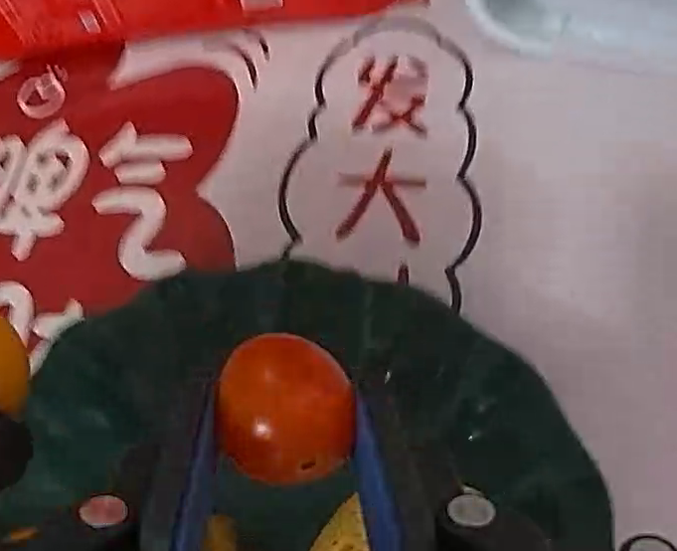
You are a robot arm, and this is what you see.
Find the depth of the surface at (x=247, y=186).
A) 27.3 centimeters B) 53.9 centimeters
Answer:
A
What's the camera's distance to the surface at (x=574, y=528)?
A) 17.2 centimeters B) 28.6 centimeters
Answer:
A
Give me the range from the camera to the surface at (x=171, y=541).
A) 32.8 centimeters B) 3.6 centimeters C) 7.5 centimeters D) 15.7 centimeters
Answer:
C
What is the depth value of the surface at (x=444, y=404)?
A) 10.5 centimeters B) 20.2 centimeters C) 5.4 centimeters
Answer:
B
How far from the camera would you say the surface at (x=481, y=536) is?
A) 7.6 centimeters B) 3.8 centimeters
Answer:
A
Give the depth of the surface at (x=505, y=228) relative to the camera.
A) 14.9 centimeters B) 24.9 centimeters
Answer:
B
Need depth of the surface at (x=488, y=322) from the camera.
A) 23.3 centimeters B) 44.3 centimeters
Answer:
A
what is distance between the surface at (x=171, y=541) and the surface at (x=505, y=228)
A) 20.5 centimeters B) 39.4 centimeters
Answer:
A
